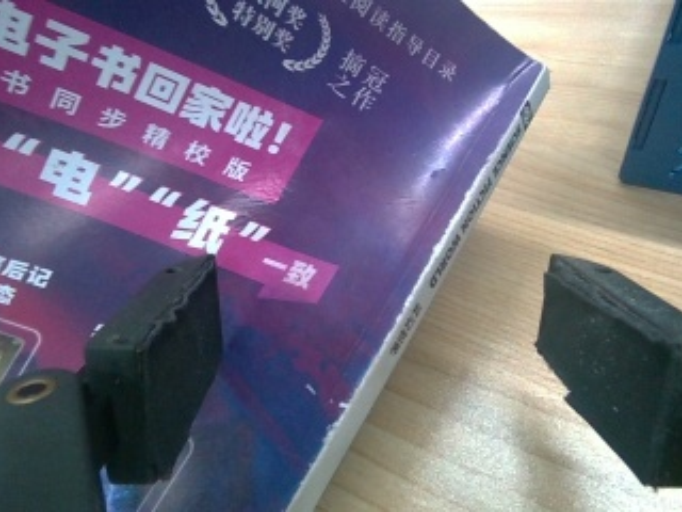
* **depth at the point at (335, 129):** 12.0 cm
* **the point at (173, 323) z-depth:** 7.1 cm
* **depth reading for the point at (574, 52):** 20.8 cm
